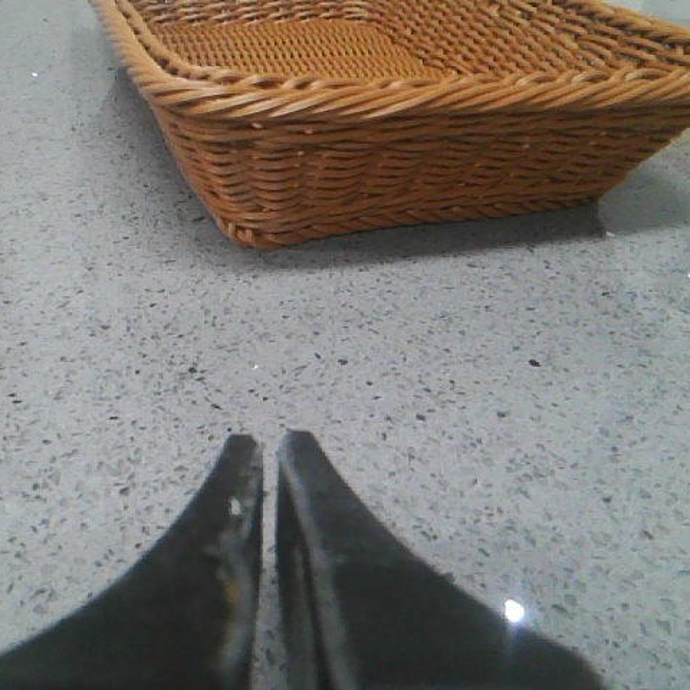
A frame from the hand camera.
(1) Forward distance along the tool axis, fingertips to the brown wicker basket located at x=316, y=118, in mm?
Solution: Around 114 millimetres to go.
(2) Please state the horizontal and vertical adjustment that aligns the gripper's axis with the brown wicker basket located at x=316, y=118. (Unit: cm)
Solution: To center the brown wicker basket located at x=316, y=118 on the tool axis, the gripper moves 1.6 centimetres right and 5.3 centimetres up.
